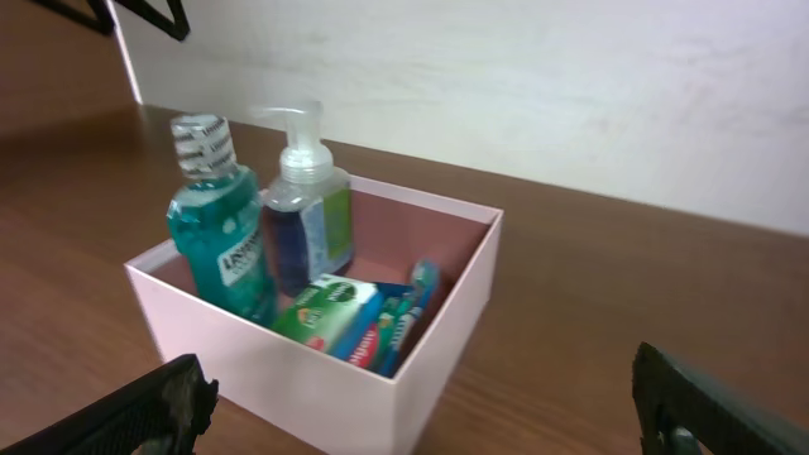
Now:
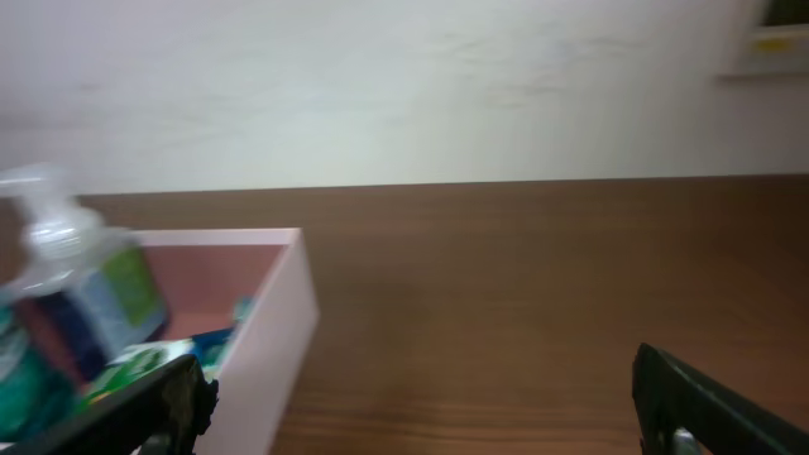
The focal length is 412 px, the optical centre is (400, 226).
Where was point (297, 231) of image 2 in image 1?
[500, 214]
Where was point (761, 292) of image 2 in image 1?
out of view
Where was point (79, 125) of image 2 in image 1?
[299, 70]
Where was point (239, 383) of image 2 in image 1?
[438, 344]
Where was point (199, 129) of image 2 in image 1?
[397, 92]
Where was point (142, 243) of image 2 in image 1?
[351, 186]
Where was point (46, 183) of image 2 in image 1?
[306, 117]
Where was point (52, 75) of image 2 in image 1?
[292, 23]
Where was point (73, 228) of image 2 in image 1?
[314, 160]
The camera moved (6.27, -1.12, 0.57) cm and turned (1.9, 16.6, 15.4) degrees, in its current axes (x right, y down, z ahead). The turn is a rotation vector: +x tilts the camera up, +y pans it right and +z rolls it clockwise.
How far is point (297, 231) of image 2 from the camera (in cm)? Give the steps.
In image 1: (500, 214)
Lens distortion: small
With the camera's turn undone = (500, 214) rotated by (-1.9, -16.6, -15.4) degrees = (375, 218)
Shift in x = 375 - 297 = 78 px
Pixels from centre = 375 - 400 = -25 px
Depth = (focal length * move right - pixels from centre * move ahead) / shift = (412 * 6.27 - (-25) * 0.57) / 78 = (2583.24 - (-14.25)) / 78 = 2597.49 / 78 = 33.3 cm
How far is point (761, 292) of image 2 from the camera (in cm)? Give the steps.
In image 1: out of view, so can't triangulate
Depth ~ 36.8 cm
